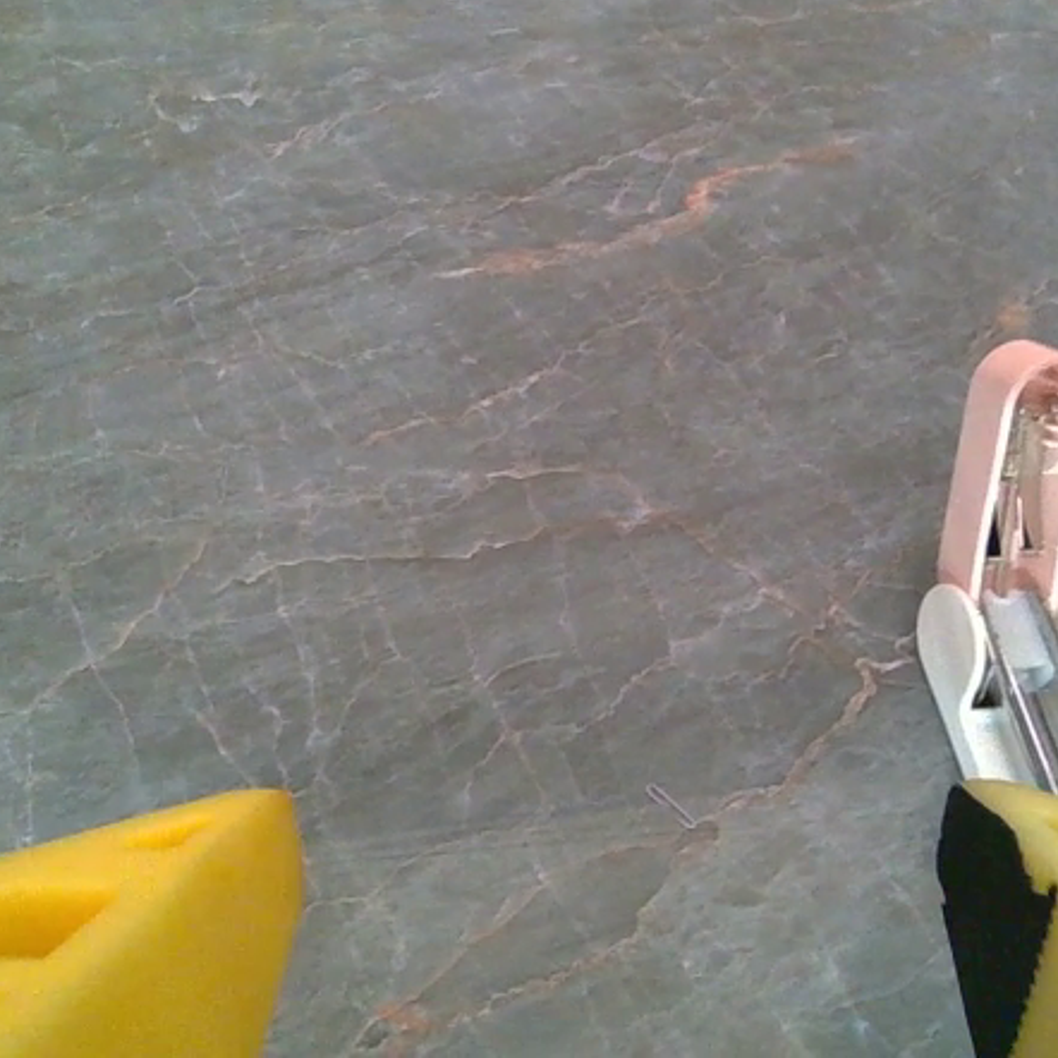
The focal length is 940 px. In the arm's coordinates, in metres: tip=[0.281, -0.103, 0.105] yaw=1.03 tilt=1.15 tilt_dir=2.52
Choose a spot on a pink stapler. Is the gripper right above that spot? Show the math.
Pink stapler: pixel (996, 628)
Spot straight below the gripper: (536, 1022)
Offset right in the picture ≈ 0.096 m
Offset up in the picture ≈ 0.075 m
Picture right, in the arm's axes = (cos(yaw), sin(yaw)) = (cos(1.03), sin(1.03)) = (0.515, 0.857)
Picture up, in the arm's axes = (-sin(yaw), cos(yaw)) = (-0.857, 0.515)
Move = offset right · picture right + offset up · picture up = 0.096 · (0.515, 0.857) + 0.075 · (-0.857, 0.515) = (-0.015, 0.121) m
Goal = tip + move = (0.281, -0.103) + (-0.015, 0.121) = (0.266, 0.018) m
Distance to move = √((-0.015)² + 0.121²) = 0.122 m
Lined up (within 0.02 m)? 0.122 ≥ 0.02, so no
